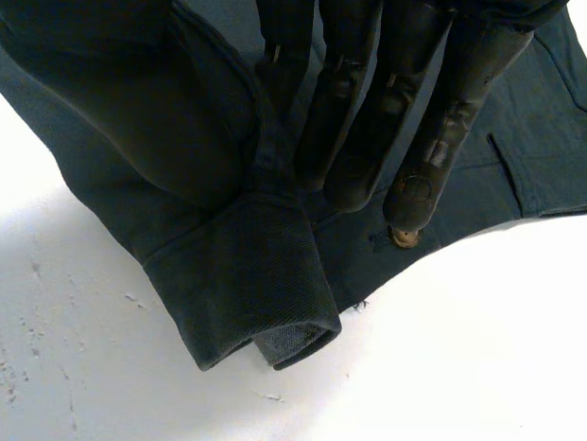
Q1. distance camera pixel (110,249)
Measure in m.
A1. 0.132

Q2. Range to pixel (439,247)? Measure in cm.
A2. 19.9

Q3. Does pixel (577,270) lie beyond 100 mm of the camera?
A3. yes

